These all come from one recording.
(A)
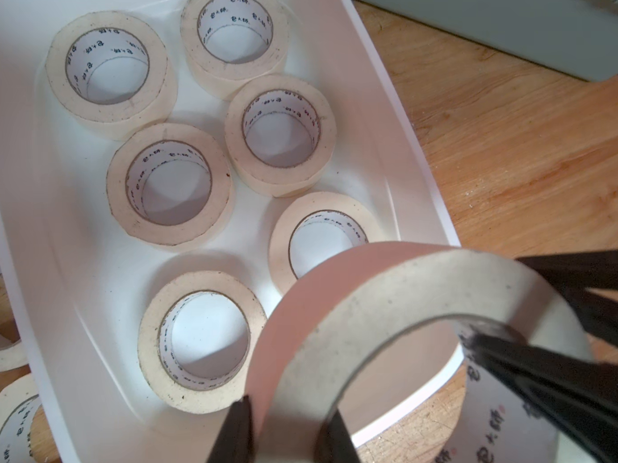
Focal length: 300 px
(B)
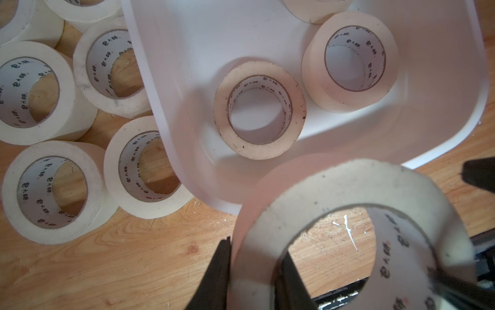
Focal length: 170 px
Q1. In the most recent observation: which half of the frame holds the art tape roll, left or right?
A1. Right.

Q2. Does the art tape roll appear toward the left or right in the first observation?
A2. Left.

